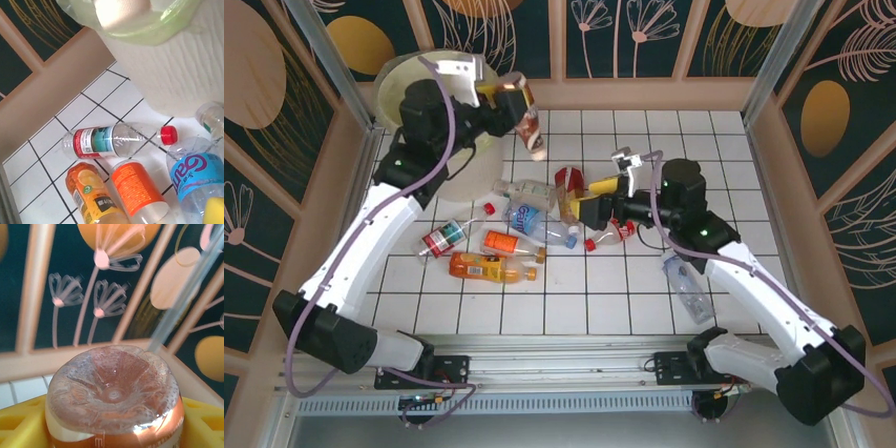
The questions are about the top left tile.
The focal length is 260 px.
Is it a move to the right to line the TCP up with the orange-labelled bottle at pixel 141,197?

yes

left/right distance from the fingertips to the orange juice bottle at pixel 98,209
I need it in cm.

3.2 cm to the right

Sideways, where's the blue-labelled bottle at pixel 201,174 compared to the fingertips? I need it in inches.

6.0 in to the right

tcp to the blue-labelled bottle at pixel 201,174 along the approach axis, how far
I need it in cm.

18.5 cm

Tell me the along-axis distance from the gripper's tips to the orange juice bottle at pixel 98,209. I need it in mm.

212 mm

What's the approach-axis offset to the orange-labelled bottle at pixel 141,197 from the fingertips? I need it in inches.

8.0 in

